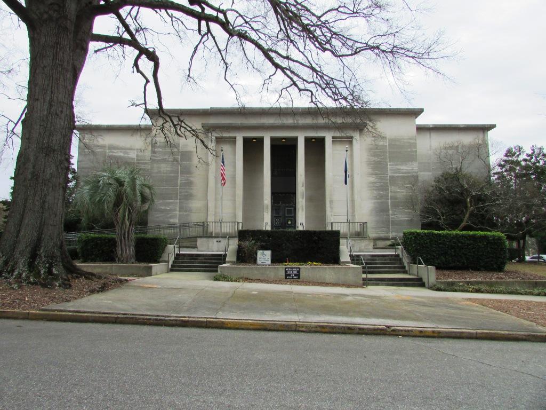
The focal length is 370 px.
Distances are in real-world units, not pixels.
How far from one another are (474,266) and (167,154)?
67.4ft

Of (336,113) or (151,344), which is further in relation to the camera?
(336,113)

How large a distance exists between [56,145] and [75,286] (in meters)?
3.53

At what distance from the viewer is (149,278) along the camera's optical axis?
1335 centimetres

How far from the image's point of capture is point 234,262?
16.5 m

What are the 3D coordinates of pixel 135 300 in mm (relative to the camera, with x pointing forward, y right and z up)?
(8578, -3169, -2209)

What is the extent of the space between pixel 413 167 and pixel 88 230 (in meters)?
23.9

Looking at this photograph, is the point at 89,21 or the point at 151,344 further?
the point at 89,21

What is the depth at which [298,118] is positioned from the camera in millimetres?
26469

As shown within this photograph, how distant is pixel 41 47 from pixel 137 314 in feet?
23.5

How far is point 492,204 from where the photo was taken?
24891 mm

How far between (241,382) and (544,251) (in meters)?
52.5

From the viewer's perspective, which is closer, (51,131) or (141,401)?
(141,401)

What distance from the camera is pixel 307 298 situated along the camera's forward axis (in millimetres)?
9984

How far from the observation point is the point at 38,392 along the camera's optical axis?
352cm

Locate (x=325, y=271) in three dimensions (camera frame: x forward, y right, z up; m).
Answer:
(14.54, 2.05, -2.60)

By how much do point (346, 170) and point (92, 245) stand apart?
14.4 meters

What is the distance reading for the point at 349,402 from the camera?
143 inches

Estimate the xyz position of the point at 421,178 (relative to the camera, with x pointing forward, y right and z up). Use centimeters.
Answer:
(2891, 1155, 209)

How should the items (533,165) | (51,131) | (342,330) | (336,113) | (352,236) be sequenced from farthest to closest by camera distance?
(533,165), (352,236), (336,113), (51,131), (342,330)

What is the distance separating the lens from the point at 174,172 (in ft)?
87.3

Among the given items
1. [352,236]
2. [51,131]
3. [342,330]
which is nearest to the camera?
[342,330]

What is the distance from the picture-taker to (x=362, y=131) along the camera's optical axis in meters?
26.4
